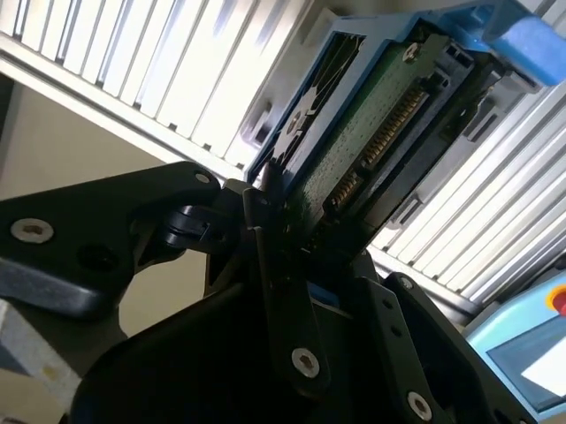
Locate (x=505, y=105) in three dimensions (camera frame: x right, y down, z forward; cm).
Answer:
(21.4, -10.0, 33.1)

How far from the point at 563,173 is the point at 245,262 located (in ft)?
1.334

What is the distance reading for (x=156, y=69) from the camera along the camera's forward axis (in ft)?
1.138

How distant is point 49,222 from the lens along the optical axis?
0.233 feet

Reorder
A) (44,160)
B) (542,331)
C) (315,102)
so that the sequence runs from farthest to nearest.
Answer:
(44,160) → (542,331) → (315,102)

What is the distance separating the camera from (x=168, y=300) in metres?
1.543

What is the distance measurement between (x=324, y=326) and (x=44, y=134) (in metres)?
1.469

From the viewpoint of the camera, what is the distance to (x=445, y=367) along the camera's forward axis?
0.305 ft

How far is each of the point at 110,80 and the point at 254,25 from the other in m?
0.159

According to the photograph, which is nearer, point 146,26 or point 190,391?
point 190,391

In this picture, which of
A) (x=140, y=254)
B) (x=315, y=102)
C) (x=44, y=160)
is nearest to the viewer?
(x=140, y=254)

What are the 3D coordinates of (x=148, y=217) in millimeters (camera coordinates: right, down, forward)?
(-35, 2, 92)

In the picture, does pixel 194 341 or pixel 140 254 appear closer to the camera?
pixel 194 341

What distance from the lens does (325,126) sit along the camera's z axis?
0.131m

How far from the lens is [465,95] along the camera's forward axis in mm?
91

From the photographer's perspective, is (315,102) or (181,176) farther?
(315,102)

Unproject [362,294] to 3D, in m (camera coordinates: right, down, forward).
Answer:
(0.023, 0.024, 0.099)

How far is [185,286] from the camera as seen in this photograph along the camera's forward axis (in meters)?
1.491

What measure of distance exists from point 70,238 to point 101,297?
0.049 feet

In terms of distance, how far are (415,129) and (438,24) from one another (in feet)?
0.100

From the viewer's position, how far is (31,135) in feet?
4.092

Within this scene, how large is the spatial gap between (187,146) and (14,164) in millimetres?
1302

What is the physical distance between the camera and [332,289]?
11.6 centimetres
